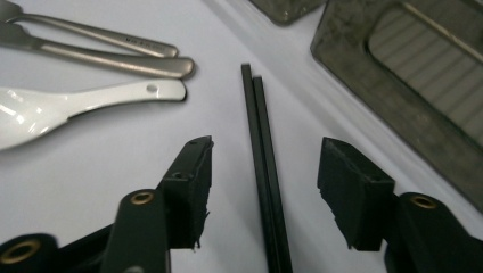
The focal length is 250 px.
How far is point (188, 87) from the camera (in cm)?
16.3
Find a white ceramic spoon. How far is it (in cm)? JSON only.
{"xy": [35, 110], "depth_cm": 14.3}
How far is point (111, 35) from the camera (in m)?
0.178
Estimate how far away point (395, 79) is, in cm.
12.7
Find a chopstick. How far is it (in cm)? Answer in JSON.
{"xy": [277, 249], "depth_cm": 12.0}
